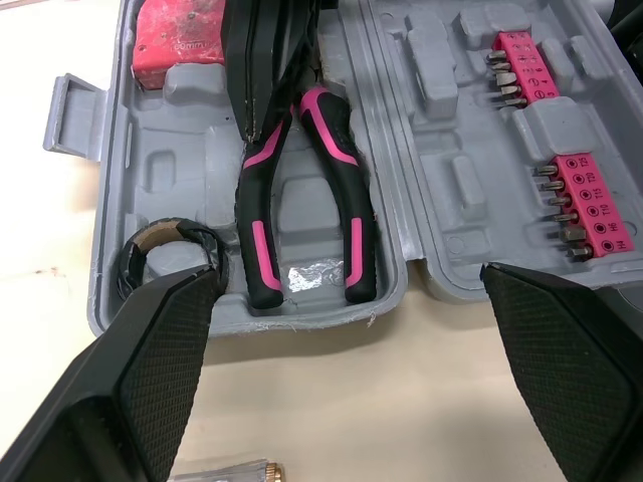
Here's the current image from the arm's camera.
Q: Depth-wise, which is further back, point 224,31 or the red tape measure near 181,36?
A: the red tape measure near 181,36
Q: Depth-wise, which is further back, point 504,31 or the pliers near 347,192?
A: point 504,31
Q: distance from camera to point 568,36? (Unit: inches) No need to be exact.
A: 8 inches
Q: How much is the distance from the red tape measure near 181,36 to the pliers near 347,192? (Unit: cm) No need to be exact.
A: 12 centimeters
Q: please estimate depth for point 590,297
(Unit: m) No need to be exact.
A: 0.07 meters
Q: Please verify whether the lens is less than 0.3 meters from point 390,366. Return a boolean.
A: true
